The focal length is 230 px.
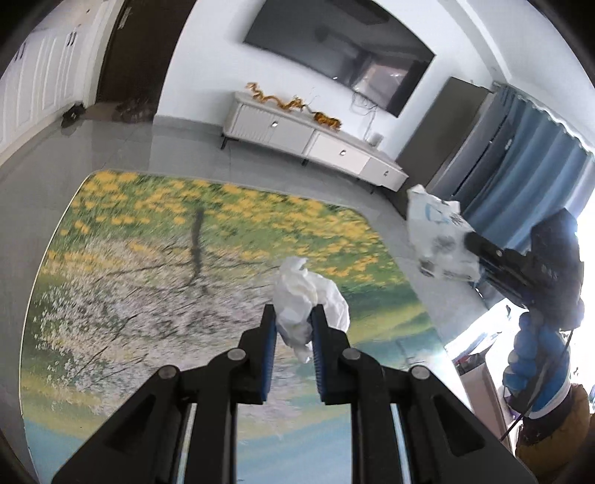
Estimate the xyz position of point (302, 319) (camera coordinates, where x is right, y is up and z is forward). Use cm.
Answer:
(0.4, -3.4, 11.0)

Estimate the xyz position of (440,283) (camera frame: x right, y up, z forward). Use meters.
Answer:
(1.206, -0.270, 1.606)

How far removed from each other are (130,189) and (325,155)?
169.3 cm

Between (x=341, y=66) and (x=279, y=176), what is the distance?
1.086m

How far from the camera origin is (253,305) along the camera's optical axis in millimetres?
247

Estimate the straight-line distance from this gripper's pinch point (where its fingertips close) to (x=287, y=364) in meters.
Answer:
0.117

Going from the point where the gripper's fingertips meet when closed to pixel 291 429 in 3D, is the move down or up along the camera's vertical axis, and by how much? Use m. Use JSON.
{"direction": "down", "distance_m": 0.131}

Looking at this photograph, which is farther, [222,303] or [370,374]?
[222,303]

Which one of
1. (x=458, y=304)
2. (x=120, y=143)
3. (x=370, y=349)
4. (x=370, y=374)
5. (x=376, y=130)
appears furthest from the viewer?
(x=376, y=130)

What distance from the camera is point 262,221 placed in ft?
1.176

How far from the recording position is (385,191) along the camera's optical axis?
2.381 meters

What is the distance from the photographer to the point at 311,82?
1475 millimetres

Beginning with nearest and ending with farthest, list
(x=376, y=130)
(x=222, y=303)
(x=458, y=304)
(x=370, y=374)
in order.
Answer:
1. (x=370, y=374)
2. (x=222, y=303)
3. (x=458, y=304)
4. (x=376, y=130)

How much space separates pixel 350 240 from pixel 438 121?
7.625 feet

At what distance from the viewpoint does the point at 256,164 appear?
155.1 centimetres

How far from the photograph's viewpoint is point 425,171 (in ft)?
6.309

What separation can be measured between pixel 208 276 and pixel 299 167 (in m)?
1.746

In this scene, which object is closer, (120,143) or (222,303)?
(222,303)

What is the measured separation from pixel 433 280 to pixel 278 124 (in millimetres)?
1678

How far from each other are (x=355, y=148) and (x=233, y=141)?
101.8 cm

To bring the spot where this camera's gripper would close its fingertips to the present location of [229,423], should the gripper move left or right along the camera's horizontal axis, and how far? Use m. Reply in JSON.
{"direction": "left", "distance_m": 0.018}

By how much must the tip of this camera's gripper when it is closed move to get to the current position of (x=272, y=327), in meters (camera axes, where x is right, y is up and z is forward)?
(-0.010, 0.000, -0.030)

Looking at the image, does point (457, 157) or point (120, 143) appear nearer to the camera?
point (120, 143)

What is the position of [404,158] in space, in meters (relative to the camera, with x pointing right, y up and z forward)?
(1.216, 1.016, 2.167)

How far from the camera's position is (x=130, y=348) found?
0.499 ft

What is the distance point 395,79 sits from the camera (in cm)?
147.9

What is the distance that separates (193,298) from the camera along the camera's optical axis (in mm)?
220
